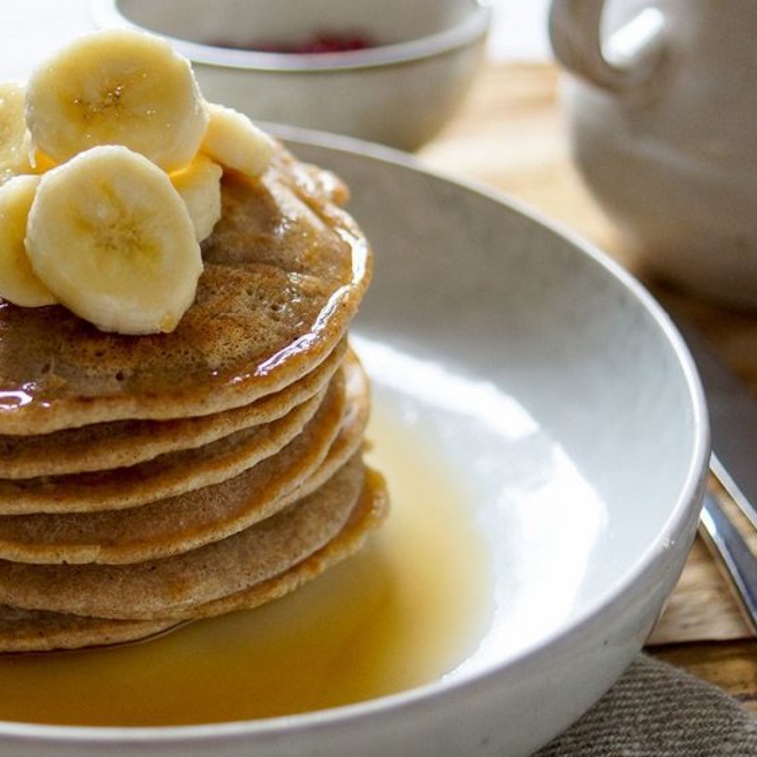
The physical width of the banana slice at x=115, y=242 comes out to 3.3 cm.
In the real scene, the banana slice at x=115, y=242 and the buckwheat pancake at x=115, y=583 are separated by 6.0 cm, point to point.
